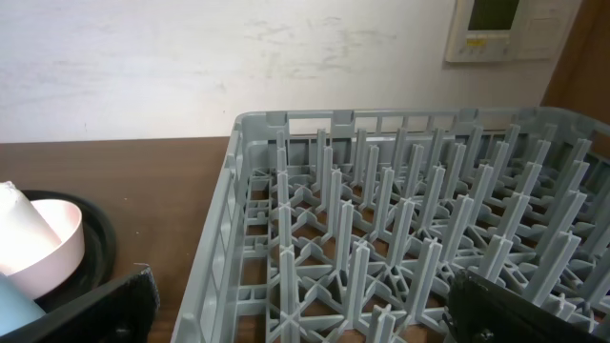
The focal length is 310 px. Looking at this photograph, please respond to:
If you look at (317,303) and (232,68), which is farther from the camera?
(232,68)

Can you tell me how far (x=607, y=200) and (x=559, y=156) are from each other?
140mm

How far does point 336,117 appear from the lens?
458mm

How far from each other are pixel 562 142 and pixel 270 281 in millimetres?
475

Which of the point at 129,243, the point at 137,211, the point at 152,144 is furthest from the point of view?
the point at 152,144

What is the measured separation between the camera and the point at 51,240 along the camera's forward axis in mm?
303

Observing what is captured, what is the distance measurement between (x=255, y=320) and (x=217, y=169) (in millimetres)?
292

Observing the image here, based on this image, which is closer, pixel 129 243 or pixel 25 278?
pixel 25 278

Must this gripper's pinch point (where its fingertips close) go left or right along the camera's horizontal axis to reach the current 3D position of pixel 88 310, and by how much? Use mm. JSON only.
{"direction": "left", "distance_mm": 46}

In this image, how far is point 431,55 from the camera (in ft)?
1.86

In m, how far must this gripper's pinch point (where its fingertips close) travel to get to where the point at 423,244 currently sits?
0.16

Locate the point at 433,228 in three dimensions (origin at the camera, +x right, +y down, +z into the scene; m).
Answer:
(0.149, 0.066, 0.351)

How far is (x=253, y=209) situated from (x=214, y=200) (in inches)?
5.22

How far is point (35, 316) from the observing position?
0.26m

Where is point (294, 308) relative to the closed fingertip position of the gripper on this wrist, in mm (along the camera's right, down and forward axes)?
(-5, 72, 144)

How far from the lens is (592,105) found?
531 millimetres

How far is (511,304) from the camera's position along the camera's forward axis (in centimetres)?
7.0

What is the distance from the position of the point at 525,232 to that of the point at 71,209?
49.7cm

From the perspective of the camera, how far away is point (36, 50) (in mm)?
514

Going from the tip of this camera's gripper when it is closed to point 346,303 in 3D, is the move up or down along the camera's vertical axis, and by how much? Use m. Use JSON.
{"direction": "down", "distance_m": 0.072}

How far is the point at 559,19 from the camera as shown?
547 mm

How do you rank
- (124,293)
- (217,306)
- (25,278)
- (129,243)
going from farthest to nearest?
(129,243)
(25,278)
(217,306)
(124,293)

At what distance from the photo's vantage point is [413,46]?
1.831 ft

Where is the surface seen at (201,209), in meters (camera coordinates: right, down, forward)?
(-0.134, 0.052, 0.412)

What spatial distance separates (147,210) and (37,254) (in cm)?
13.1

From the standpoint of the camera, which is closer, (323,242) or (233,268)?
(233,268)

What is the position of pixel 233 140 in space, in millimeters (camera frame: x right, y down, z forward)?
(-76, -33, 344)
